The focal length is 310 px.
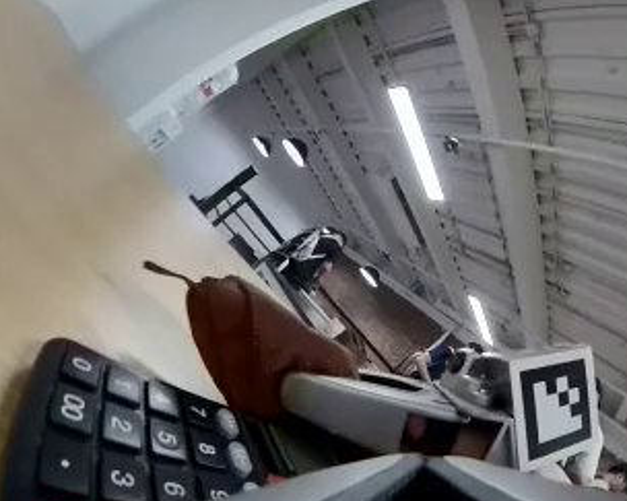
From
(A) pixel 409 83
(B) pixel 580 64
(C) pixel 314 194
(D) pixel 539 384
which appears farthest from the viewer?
(C) pixel 314 194

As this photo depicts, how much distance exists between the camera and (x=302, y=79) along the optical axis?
16.428ft

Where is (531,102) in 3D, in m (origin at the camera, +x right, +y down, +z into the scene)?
(1.568, -1.239, 1.942)

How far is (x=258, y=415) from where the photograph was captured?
0.174 m

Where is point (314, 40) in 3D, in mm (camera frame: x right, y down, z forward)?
(-143, -2947, 4178)

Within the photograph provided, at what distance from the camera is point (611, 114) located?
137.6 centimetres

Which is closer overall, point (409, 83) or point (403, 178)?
point (409, 83)

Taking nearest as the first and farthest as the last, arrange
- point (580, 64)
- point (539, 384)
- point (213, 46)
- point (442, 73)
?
1. point (539, 384)
2. point (213, 46)
3. point (580, 64)
4. point (442, 73)

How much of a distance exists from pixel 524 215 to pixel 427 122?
1.538 m

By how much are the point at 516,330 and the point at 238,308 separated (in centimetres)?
486.2

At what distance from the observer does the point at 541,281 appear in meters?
2.970

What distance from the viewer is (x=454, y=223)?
4109mm

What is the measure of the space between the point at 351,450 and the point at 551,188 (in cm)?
298.5

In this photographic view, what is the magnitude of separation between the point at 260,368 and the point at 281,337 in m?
0.022

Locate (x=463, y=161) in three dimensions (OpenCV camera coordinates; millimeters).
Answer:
(1583, -1038, 3152)

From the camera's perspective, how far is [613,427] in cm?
243.2

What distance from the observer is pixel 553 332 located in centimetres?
332.0

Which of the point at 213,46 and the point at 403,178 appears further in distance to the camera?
the point at 403,178

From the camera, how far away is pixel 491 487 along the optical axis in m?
0.058

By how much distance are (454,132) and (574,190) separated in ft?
4.599

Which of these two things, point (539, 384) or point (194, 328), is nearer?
point (539, 384)

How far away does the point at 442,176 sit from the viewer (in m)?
3.684

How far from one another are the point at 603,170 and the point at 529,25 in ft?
3.895
